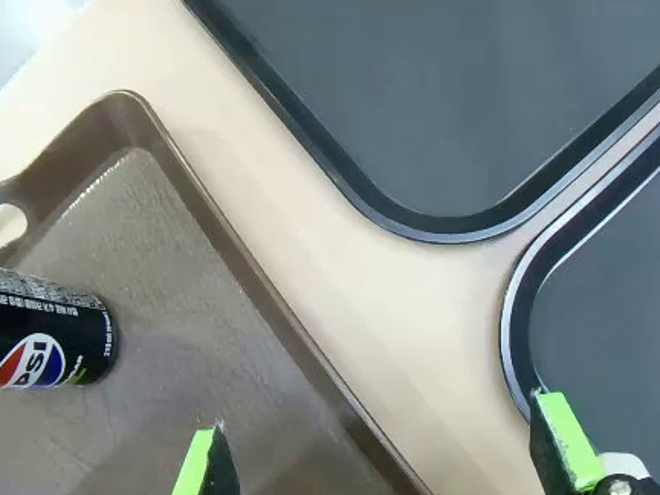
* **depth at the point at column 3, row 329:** 18 cm
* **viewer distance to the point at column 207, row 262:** 26 cm
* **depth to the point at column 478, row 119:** 24 cm
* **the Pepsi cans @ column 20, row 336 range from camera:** 19 cm
